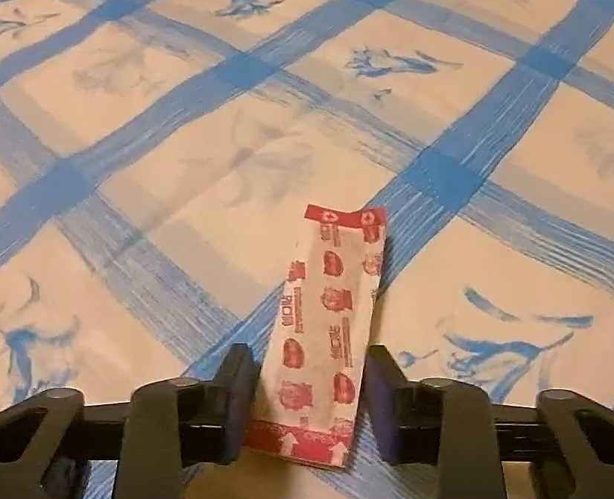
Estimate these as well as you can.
- What depth does the camera see the spot at (230, 143) at?
- Roughly 23.5cm.
- Which of the spot at (75, 106) or the spot at (33, 350) is the shorter distance from the camera?
- The spot at (33, 350), it seems.
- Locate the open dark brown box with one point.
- I'd need a view that shows the open dark brown box, and this one doesn't.
